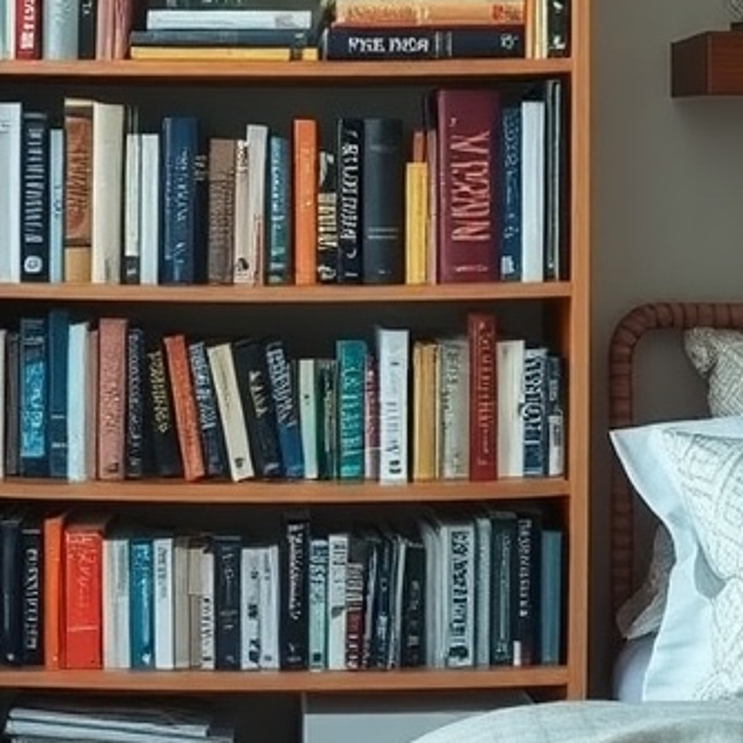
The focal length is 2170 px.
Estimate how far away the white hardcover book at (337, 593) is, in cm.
314.3
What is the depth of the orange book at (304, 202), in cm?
314.3
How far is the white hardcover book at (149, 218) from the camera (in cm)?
312.9
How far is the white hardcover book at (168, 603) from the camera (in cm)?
313.5
